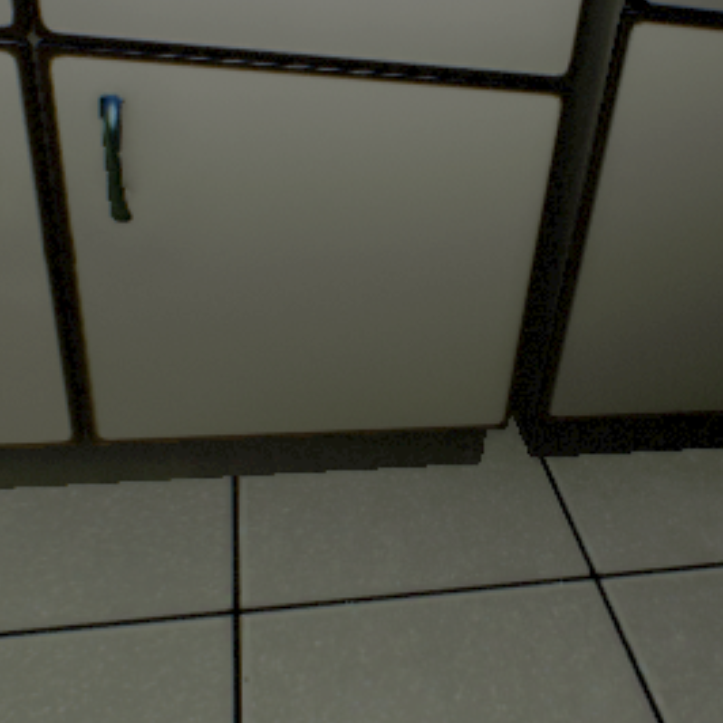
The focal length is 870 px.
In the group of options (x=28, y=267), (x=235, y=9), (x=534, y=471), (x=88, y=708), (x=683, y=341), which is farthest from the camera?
(x=534, y=471)

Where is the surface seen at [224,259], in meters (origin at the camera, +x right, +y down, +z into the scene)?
(-0.16, -0.13, 1.14)

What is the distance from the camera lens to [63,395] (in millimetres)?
1227

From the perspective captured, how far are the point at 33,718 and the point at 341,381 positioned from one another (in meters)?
0.54

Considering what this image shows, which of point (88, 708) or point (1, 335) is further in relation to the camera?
point (1, 335)

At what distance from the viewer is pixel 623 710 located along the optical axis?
3.43ft

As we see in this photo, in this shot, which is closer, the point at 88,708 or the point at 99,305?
the point at 88,708

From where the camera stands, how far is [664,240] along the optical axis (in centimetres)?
120

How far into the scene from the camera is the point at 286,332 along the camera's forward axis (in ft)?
3.97

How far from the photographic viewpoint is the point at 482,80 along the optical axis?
1047mm

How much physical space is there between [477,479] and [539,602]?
265mm

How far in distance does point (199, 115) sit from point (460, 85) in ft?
1.00

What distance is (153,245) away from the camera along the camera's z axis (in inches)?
44.2

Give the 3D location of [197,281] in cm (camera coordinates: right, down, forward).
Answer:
(-20, -10, 115)

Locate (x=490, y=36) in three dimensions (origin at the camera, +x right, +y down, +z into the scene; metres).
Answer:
(0.16, -0.38, 1.01)

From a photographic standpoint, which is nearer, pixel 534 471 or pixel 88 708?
pixel 88 708

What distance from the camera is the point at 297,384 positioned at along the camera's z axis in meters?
1.26

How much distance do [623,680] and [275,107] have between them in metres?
0.83

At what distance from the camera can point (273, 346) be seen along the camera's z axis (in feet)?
4.00

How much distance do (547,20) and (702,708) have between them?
34.4 inches

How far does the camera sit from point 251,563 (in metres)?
1.24

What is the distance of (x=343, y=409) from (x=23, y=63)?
0.59 metres

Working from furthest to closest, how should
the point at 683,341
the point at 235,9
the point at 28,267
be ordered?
the point at 683,341
the point at 28,267
the point at 235,9
